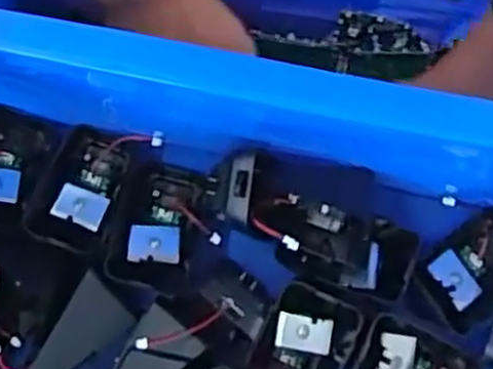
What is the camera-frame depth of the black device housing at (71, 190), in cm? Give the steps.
Edges: (104, 135), (57, 243)
True size across the view ~ 6.5 cm
Apparent size = sqrt((104 - 57)**2 + (243 - 135)**2) = 118 px
Focal length ~ 750 px
Depth = focal length * true size / apparent size = 750 * 6.5 / 118 = 41.3 cm
